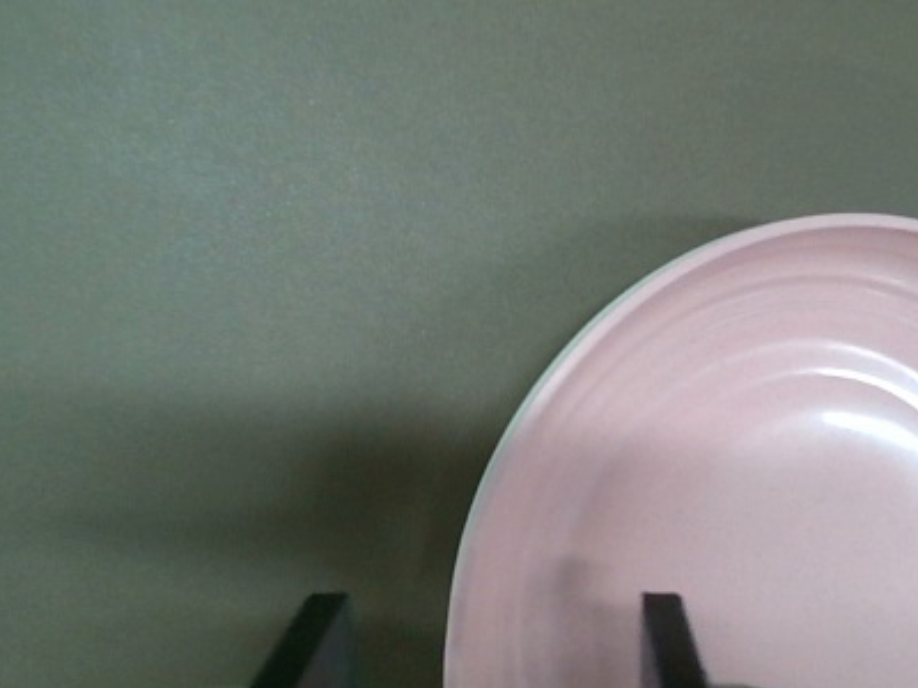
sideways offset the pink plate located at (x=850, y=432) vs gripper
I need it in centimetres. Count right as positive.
9.1
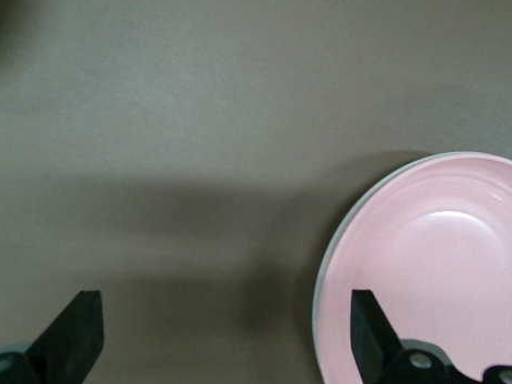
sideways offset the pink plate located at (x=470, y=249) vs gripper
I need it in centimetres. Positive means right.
15.9
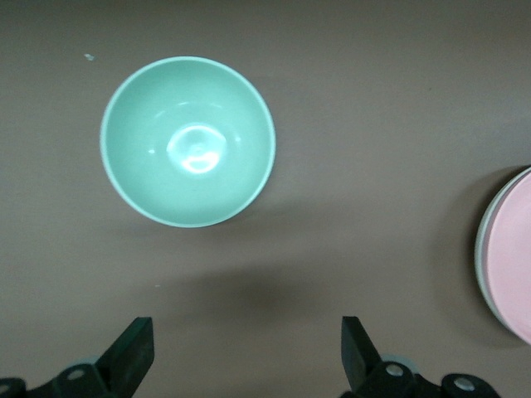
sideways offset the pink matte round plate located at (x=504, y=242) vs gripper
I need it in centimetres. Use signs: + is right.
26.1
